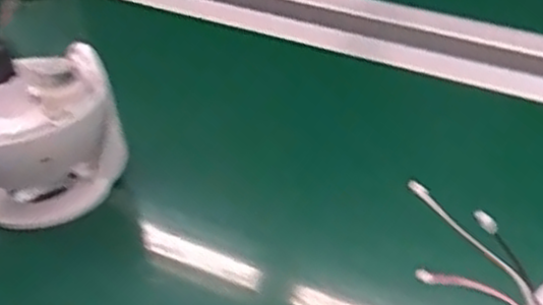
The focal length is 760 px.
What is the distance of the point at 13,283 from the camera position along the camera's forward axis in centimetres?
73.9

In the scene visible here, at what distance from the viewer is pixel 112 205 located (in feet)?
2.365

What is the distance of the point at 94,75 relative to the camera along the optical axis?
0.564m

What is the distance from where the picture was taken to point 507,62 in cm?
71.8

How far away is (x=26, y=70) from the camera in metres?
0.554

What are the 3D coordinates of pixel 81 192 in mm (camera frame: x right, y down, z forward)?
(-134, 31, 589)

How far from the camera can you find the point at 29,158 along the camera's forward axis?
0.528 metres

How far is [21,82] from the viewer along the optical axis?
55.5 centimetres

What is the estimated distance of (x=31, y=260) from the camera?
722 mm

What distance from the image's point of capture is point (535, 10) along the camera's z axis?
4.890ft
